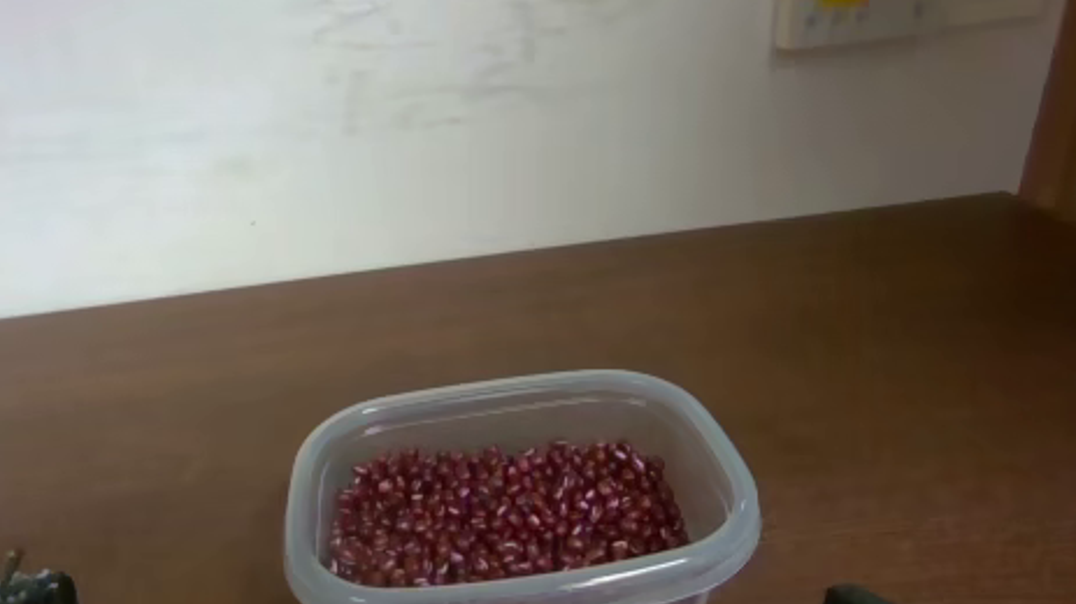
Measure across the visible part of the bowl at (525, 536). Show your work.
Physical size ≈ 15.3 cm
Edge pixels: (287, 568), (755, 507)
Size in pixels = sqrt((755 - 287)^2 + (568 - 507)^2) = 472 px
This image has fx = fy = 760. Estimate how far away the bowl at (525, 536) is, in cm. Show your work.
Depth = focal length * physical size / size in pixels = 760 * 15.3 / 472 = 24.6 cm
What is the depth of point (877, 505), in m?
0.343
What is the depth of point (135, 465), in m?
0.418
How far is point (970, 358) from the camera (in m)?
0.442
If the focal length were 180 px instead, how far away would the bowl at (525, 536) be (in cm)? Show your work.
Depth = focal length * physical size / size in pixels = 180 * 15.3 / 472 = 5.8 cm
